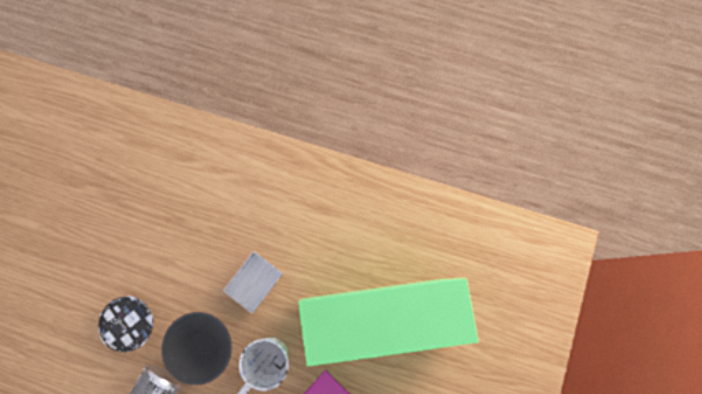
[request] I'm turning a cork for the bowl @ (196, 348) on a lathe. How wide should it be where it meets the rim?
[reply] 4.1 in
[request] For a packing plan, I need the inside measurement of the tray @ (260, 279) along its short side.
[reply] 2.3 in
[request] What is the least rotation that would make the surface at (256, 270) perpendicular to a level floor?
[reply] 90 degrees
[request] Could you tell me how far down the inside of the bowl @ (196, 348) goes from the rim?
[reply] 2.0 in
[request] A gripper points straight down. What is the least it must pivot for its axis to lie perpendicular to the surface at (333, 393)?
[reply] 1 degree
